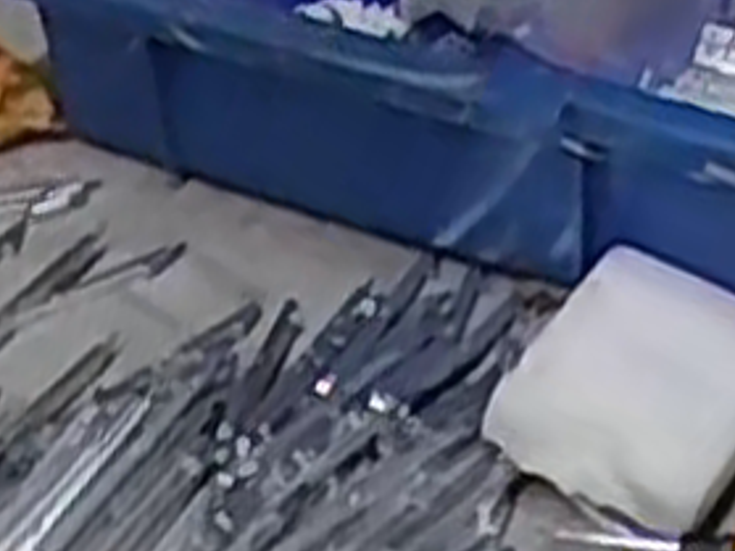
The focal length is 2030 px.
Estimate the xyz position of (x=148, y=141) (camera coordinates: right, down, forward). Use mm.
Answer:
(-68, -42, 641)

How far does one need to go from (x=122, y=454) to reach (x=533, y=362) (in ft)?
0.342

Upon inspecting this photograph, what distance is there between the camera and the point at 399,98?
1.816 ft

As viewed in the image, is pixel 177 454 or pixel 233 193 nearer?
pixel 177 454

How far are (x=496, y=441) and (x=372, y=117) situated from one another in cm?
10.6

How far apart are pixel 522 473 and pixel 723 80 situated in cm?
14.6

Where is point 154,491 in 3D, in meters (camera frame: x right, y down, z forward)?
(-0.052, 0.052, 0.497)

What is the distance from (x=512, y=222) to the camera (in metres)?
0.571

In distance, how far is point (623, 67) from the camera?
2.162ft

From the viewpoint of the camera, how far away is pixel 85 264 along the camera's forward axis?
1.995 ft

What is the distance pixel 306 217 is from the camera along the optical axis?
623 millimetres

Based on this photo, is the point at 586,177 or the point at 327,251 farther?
the point at 327,251

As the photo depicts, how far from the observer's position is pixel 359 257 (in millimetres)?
608

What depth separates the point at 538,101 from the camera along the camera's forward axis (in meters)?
0.524

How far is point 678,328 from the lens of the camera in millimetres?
523

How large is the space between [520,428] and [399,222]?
0.115m

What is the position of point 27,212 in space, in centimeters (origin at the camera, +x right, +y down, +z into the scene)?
(-10.4, -2.0, 63.2)

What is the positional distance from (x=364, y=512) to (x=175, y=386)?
6.4 centimetres

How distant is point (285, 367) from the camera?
562 millimetres

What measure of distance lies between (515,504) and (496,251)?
0.100 m
